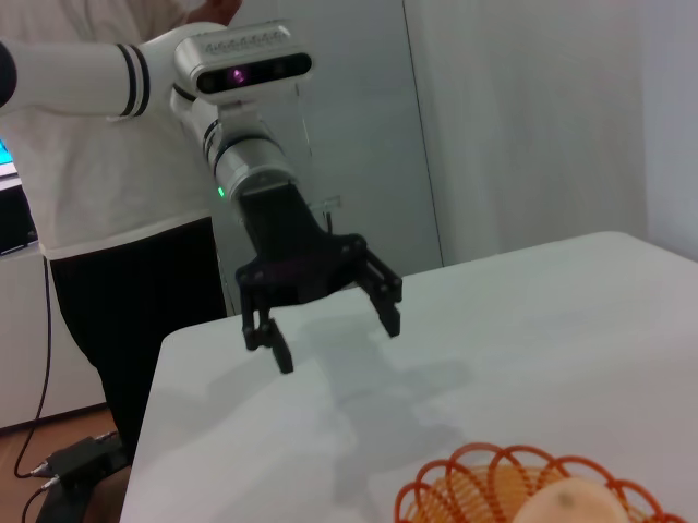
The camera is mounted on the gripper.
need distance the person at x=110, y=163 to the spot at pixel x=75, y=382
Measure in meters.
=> Around 1.42 m.
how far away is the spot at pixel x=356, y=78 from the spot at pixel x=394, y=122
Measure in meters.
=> Looks like 0.16 m.
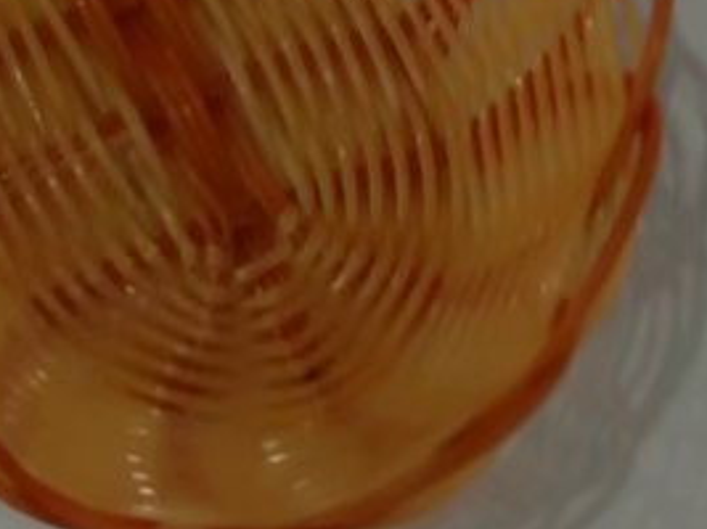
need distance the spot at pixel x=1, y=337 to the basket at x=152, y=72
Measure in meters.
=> Around 0.05 m.
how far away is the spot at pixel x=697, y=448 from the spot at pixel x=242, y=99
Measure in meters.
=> Looks like 0.09 m.
